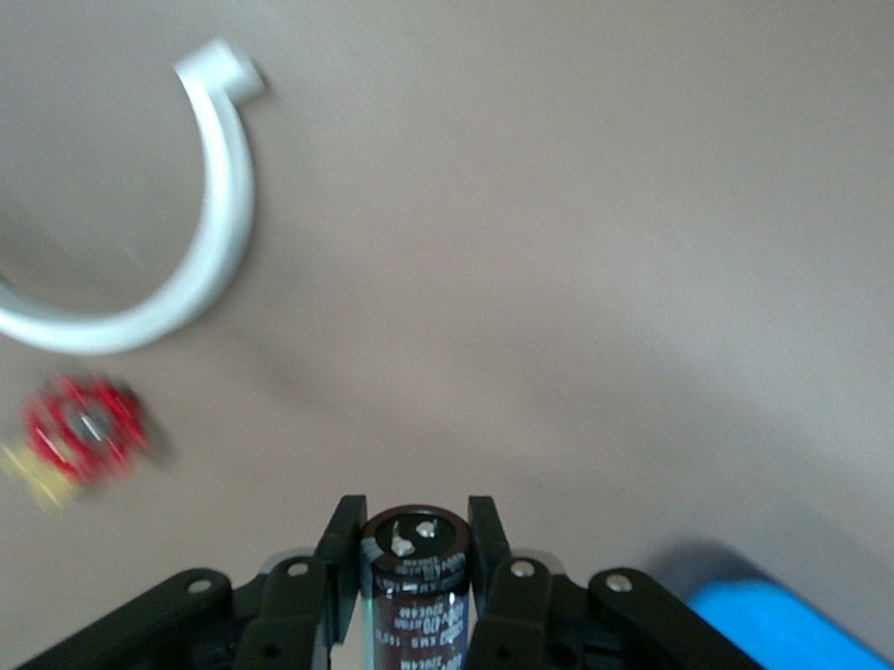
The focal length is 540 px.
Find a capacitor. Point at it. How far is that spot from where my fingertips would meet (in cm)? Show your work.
Where the fingertips would meet: at (417, 545), depth ~ 16.4 cm
Capacitor: at (416, 588), depth ~ 13.2 cm
Ahead = object depth - fingertip depth = 13.2 - 16.4 = -3.2 cm
Right of the fingertips ~ 0.2 cm
Down from the fingertips ~ -0.2 cm
Distance = sqrt(ahead**2 + right**2 + down**2) = sqrt((-3.2)**2 + 0.2**2 + (-0.2)**2) = 3.2 cm
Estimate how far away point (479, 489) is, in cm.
29.9
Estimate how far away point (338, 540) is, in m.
0.13
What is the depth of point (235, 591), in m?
0.12
